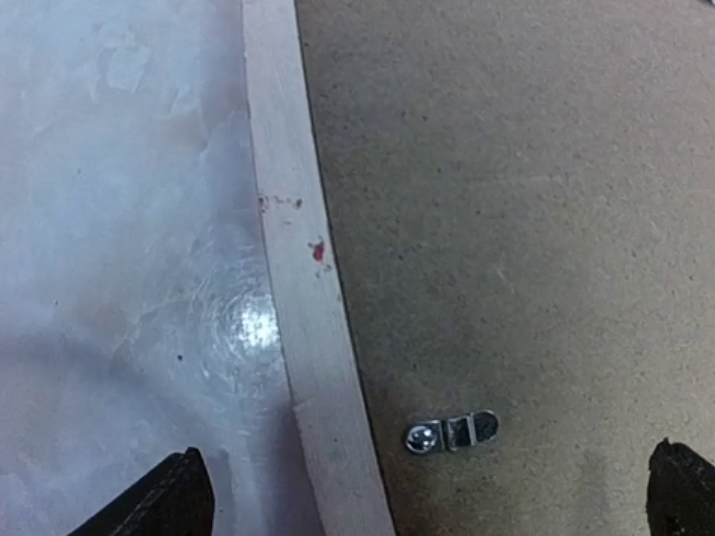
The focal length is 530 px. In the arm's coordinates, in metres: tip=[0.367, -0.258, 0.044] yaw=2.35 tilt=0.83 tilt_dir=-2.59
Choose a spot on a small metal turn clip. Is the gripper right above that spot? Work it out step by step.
Small metal turn clip: pixel (452, 434)
Going straight down, the gripper lands at: (398, 470)
Gap right in the picture ≈ 0.014 m
Gap up in the picture ≈ 0.009 m
Picture right, in the arm's axes = (cos(yaw), sin(yaw)) = (cos(2.35), sin(2.35)) = (-0.703, 0.711)
Picture up, in the arm's axes = (-sin(yaw), cos(yaw)) = (-0.711, -0.703)
Move = gap right × picture right + gap up × picture up = 0.014 × (-0.703, 0.711) + 0.009 × (-0.711, -0.703) = (-0.016, 0.004) m
Target = tip + move = (0.367, -0.258) + (-0.016, 0.004) = (0.351, -0.254) m
Distance to move = √((-0.016)² + 0.004²) = 0.016 m
Lined up (within 0.02 m)? 0.016 < 0.02, so yes
